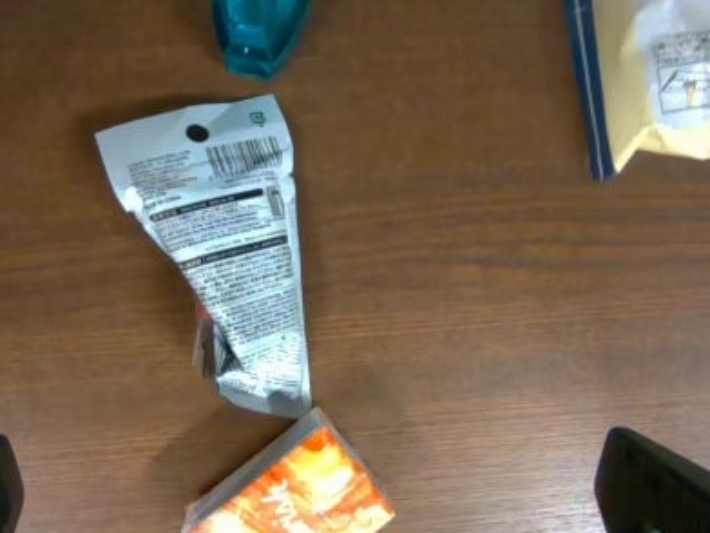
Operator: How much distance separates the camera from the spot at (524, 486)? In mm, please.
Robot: roughly 282 mm
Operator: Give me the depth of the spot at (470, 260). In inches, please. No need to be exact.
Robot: roughly 11 in
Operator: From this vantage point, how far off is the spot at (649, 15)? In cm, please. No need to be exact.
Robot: roughly 25 cm
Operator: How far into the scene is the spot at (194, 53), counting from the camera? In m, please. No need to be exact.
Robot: roughly 0.26 m
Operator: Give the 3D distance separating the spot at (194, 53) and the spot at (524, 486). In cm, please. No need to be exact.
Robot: roughly 25 cm
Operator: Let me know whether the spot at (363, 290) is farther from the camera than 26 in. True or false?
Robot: false
